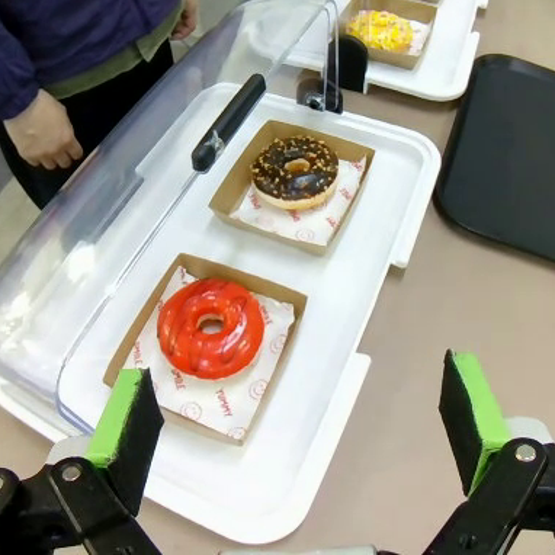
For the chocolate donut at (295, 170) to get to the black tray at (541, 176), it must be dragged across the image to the right.
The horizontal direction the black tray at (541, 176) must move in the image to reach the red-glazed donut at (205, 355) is left.
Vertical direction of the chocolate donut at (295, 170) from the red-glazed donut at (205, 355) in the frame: up
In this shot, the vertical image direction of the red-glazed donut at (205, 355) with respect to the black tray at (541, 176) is down.
